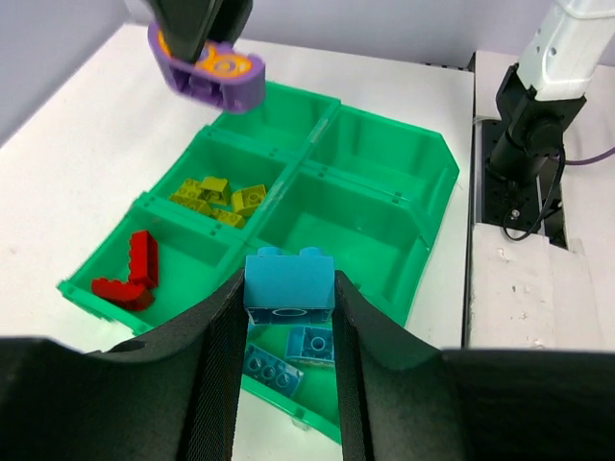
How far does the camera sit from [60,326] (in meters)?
0.418

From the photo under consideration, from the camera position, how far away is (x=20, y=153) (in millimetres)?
569

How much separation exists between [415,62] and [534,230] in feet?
1.352

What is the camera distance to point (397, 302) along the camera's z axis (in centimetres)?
38.0

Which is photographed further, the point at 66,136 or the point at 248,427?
the point at 66,136

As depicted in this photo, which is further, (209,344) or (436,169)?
(436,169)

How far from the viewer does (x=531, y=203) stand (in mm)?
487

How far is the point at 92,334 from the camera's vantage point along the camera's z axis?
0.412 meters

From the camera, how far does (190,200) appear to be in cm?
46.7

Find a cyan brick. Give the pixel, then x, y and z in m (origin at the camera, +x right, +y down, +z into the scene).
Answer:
(288, 286), at (-0.006, 0.019, 0.131)

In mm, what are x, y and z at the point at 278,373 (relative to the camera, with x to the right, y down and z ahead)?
(-27, 137, 366)

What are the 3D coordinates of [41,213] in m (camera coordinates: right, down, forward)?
(-0.359, -0.026, 0.504)

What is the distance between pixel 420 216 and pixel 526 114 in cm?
16.0

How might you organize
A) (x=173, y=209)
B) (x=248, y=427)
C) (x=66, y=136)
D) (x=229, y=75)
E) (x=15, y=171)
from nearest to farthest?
(x=229, y=75) < (x=248, y=427) < (x=173, y=209) < (x=15, y=171) < (x=66, y=136)

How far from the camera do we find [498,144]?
494mm

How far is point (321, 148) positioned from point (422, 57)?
376 millimetres

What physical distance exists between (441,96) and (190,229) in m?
0.480

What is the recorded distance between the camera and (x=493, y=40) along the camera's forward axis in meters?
0.653
